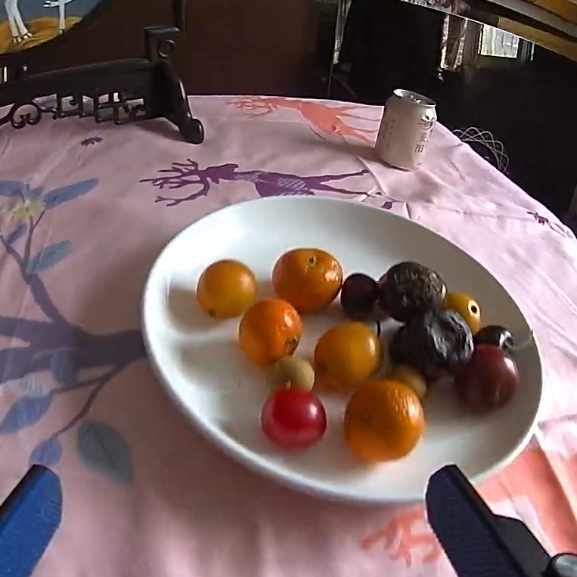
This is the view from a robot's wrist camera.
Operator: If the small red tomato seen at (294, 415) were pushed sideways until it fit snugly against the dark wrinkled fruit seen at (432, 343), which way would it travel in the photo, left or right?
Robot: right
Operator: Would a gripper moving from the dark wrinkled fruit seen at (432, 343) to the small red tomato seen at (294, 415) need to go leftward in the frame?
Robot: yes
